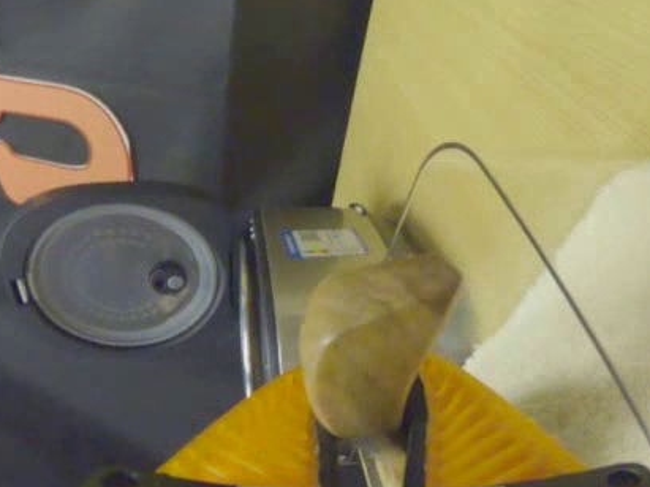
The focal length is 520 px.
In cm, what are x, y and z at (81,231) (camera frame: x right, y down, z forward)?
(-23.3, -0.6, 46.0)

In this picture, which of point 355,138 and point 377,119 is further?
point 355,138

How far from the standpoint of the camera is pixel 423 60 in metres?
0.480

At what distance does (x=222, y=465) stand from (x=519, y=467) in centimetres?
5.7

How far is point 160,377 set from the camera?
94.2 centimetres

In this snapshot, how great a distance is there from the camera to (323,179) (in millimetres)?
886

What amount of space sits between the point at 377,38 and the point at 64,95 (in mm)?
454

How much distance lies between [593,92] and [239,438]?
10.89 inches

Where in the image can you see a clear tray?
(462,177)

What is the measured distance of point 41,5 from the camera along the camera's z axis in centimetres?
53.4

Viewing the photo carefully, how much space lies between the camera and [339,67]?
700 mm

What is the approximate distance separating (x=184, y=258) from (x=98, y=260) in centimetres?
8.9

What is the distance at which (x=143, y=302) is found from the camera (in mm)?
542

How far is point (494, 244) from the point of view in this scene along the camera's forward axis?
1.267ft

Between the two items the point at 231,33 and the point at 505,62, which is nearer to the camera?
the point at 505,62

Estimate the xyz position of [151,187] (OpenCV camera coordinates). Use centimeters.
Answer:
(-16.2, -5.6, 46.3)

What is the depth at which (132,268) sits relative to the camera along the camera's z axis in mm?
511
